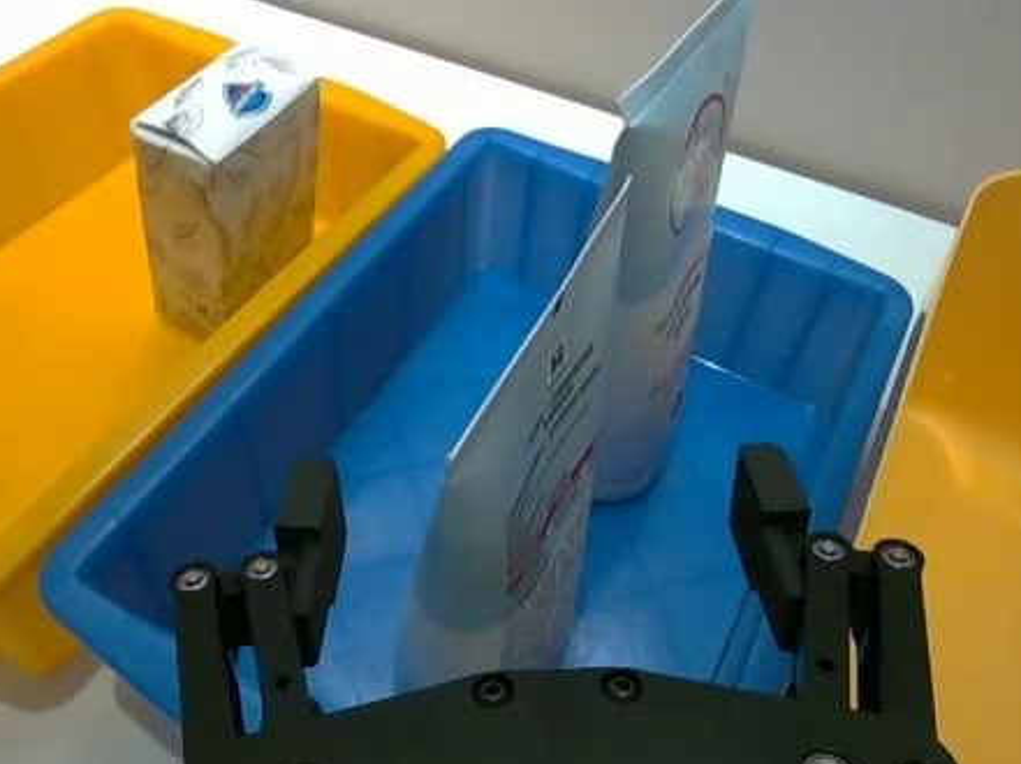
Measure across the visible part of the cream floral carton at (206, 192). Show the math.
Physical span ≈ 6.7 cm
Edge pixels: (140, 192), (316, 192)
Span in pixels = 316 − 140 = 176 px
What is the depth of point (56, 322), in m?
0.373
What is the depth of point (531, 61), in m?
0.526
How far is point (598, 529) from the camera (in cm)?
33.8
